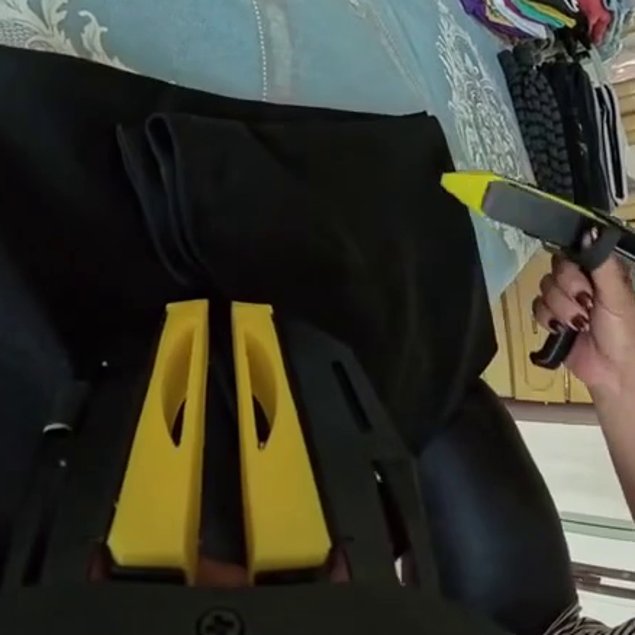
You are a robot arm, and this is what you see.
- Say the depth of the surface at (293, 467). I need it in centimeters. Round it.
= 8
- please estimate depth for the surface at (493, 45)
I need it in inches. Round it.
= 31
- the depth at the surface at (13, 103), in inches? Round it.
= 5
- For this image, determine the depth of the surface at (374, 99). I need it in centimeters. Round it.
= 37
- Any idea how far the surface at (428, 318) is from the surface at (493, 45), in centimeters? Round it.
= 83
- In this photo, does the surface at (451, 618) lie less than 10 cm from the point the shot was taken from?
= yes
